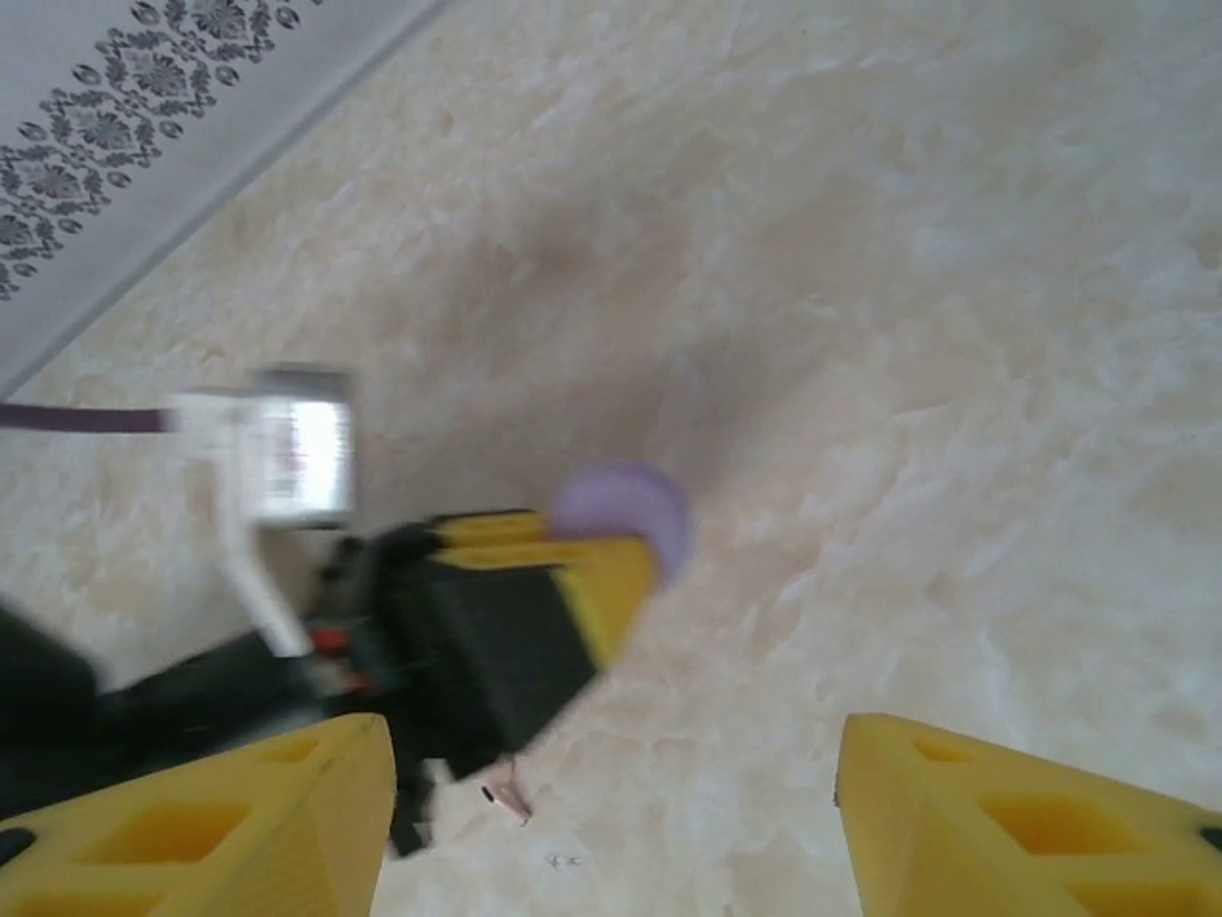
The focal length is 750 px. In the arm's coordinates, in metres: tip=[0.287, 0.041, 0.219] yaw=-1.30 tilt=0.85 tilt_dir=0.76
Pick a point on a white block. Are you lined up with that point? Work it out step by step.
White block: pixel (289, 457)
Going straight down, the gripper lands at: (886, 698)
Offset right in the image ≈ -0.112 m
Offset up in the image ≈ 0.062 m
Image right, in the arm's axes = (cos(yaw), sin(yaw)) = (cos(-1.30), sin(-1.30)) = (0.267, -0.964)
Image up, in the arm's axes = (-sin(yaw), cos(yaw)) = (0.964, 0.267)
Move = offset right × image right + offset up × image up = -0.112 × (0.267, -0.964) + 0.062 × (0.964, 0.267) = (0.030, 0.125) m
New position = tip + move = (0.287, 0.041) + (0.030, 0.125) = (0.317, 0.166) m
Length of the move = √(0.030² + 0.125²) = 0.129 m
Lined up (within 0.02 m)? 0.129 ≥ 0.02, so no
